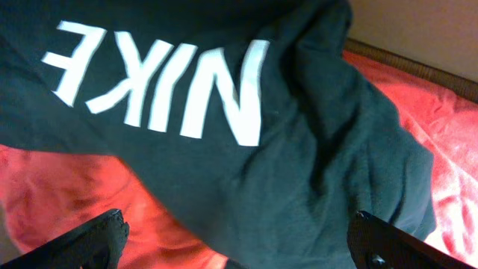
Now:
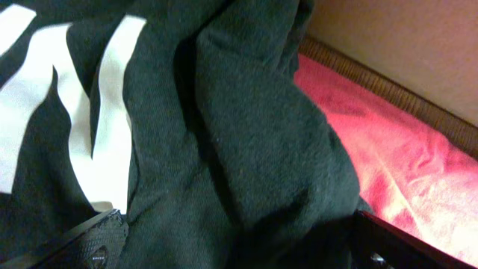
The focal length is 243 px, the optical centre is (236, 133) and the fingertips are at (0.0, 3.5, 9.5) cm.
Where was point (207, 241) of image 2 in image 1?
[306, 153]
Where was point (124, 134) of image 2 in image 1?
[256, 99]
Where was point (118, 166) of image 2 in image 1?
[254, 117]
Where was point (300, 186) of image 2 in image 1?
[354, 107]
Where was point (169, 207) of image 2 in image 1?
[283, 136]
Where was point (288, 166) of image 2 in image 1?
[347, 98]
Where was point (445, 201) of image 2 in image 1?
[458, 135]
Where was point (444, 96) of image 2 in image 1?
[452, 65]
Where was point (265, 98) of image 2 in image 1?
[332, 69]
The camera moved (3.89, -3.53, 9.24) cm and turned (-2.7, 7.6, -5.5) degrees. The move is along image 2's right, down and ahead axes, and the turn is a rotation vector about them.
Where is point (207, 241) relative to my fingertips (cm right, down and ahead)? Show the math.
Same point in image 1: (306, 153)
Lens distortion: small
Corrected for the turn = (306, 153) rotated by (2.7, -7.6, 5.5) degrees = (270, 146)
Parallax in y = 146 - 241 = -95 px
Pixels from centre = 146 - 133 = 13 px
Depth = (focal length · move down - pixels from centre · move ahead) / parallax = (243 · (-3.53) - 13 · 9.24) / (-95) = (-857.79 - 120.12) / (-95) = -977.91 / (-95) = 10.3 cm
Right of the camera = (x - centre x) · depth / focal length = (207 - 236) · 10.3 / 243 = -1.2 cm
Down from the camera = (y - centre y) · depth / focal length = (241 - 133) · 10.3 / 243 = 4.6 cm
From the fingertips = (right, down, depth) - fingertips = (-1.2, 4.6, 10.3) - (0.0, 3.5, 9.5) = (-1.2, 1.1, 0.8) cm
If I closed now, would that point be between the fingertips? maybe
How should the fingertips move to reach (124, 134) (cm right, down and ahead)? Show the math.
Same point in image 1: (256, 99)
Lens distortion: small
Corrected for the turn = (256, 99) rotated by (2.7, -7.6, 5.5) degrees = (228, 88)
Parallax in x = 228 - 124 = 104 px
Pixels from centre = 228 - 236 = -8 px
Depth = (focal length · move right - pixels from centre · move ahead) / parallax = (243 · 3.89 - (-8) · 9.24) / 104 = (945.27 - (-73.92)) / 104 = 1019.19 / 104 = 9.8 cm
Right of the camera = (x - centre x) · depth / focal length = (124 - 236) · 9.8 / 243 = -4.5 cm
Down from the camera = (y - centre y) · depth / focal length = (134 - 133) · 9.8 / 243 = 0.0 cm
From the fingertips = (right, down, depth) - fingertips = (-4.5, 0.0, 9.8) - (0.0, 3.5, 9.5) = (-4.5, -3.5, 0.3) cm
If I closed now, would that point be between the fingertips? no
